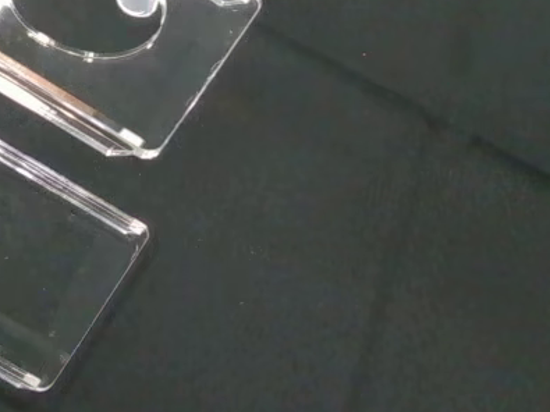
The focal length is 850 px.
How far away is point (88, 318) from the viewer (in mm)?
394

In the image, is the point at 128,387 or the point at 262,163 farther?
the point at 262,163

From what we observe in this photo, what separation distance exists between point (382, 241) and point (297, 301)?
0.068 m

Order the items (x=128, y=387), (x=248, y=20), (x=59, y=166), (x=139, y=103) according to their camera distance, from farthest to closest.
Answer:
(x=59, y=166) > (x=128, y=387) > (x=248, y=20) > (x=139, y=103)

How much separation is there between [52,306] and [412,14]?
1.059ft

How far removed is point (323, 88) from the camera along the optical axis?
1.691 ft

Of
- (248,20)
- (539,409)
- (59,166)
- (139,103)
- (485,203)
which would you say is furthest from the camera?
(485,203)

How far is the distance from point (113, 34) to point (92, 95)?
22 millimetres

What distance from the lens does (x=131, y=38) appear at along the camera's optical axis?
9.62 inches

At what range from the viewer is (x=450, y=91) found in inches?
21.83

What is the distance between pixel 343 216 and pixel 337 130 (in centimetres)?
5.9

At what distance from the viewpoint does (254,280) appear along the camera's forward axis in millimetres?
434

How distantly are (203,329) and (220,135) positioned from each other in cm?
11.5

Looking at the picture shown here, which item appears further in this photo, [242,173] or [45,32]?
[242,173]

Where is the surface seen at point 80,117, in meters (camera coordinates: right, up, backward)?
(-0.053, 0.024, -0.230)

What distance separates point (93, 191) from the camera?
42.6cm

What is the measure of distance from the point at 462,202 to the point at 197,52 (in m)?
0.297

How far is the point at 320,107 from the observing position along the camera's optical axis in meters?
0.507

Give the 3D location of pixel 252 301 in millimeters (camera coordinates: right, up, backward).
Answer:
(-11, -48, -428)

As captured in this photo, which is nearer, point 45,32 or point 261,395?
point 45,32

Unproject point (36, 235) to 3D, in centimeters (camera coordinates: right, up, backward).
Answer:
(-11.3, -1.4, -40.4)

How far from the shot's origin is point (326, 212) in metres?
0.471

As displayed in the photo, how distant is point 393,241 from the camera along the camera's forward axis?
47.9 centimetres
